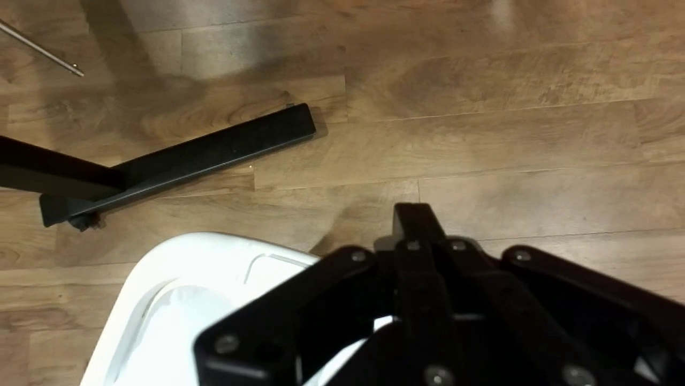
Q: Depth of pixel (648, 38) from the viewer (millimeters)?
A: 936 millimeters
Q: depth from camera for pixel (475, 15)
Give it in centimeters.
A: 98.3 centimeters
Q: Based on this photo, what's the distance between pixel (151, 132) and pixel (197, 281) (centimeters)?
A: 80.0 centimeters
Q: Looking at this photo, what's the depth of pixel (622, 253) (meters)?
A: 0.878 meters
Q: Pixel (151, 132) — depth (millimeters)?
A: 1017 millimeters
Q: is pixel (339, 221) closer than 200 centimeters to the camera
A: yes
